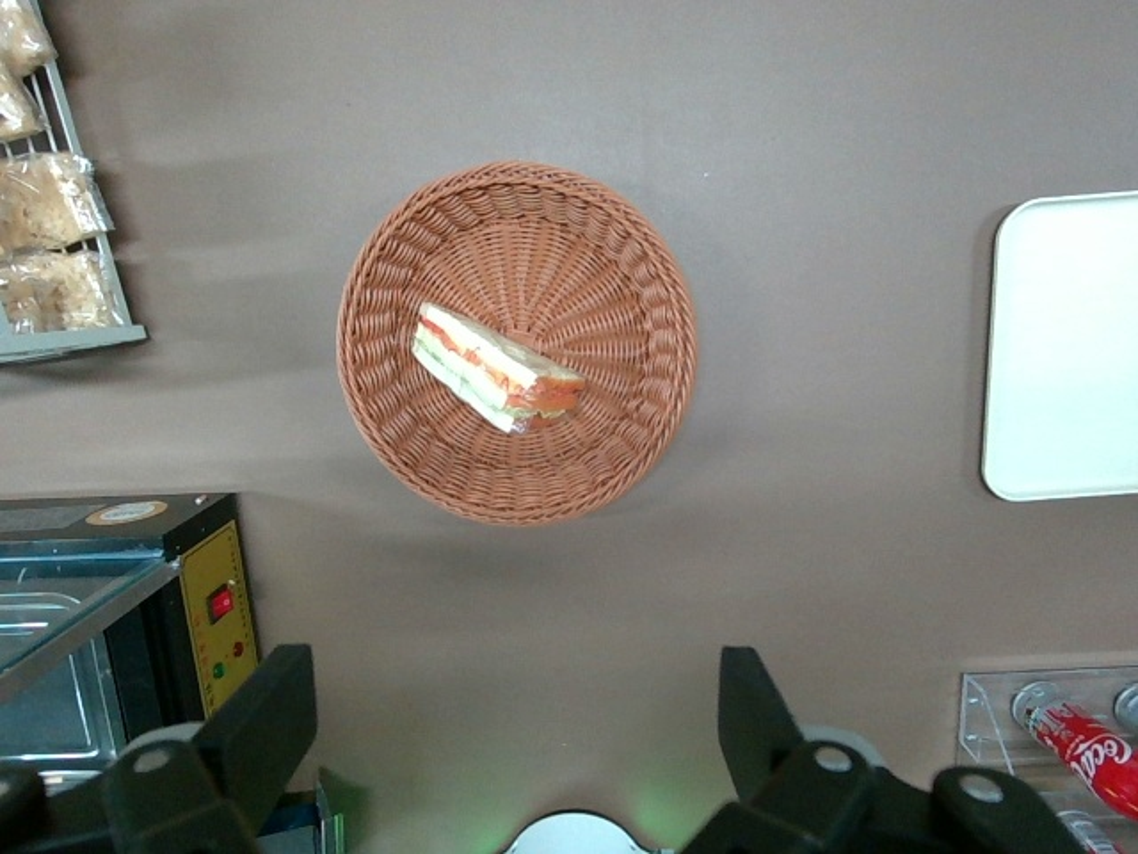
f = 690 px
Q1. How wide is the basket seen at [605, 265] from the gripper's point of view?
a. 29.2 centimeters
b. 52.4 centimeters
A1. a

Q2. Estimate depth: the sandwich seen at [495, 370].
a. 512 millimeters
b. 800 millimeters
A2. a

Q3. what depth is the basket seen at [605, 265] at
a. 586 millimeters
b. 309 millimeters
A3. a

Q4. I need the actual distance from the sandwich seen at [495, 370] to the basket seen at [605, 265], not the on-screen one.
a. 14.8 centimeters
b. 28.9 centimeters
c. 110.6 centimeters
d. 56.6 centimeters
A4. a

